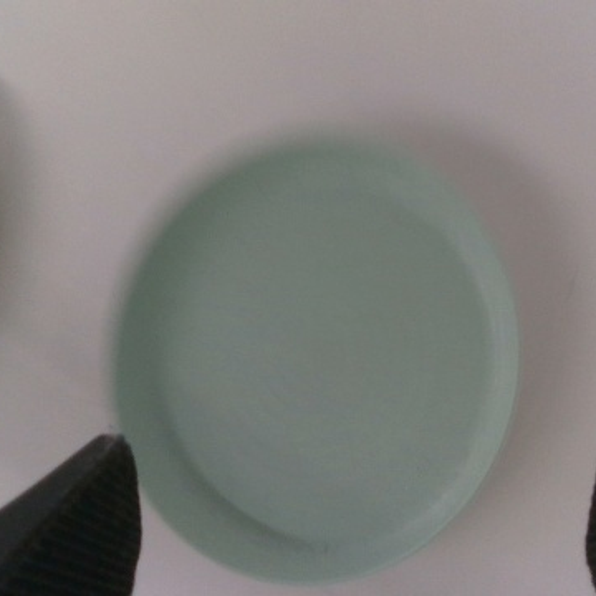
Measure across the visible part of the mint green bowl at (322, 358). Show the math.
Physical span ≈ 19.2 cm
Edge pixels: (115, 361), (517, 361)
Apparent span = 517 − 115 = 402 px
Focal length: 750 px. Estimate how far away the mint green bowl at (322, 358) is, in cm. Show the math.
Distance = focal length × physical span ÷ apparent span = 750 × 19.2 ÷ 402 = 35.8 cm
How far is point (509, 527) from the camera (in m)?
0.316
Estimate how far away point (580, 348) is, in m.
0.321
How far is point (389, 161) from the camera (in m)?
0.365
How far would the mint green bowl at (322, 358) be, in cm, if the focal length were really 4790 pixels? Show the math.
Distance = focal length × physical span ÷ apparent span = 4790 × 19.2 ÷ 402 = 228.8 cm
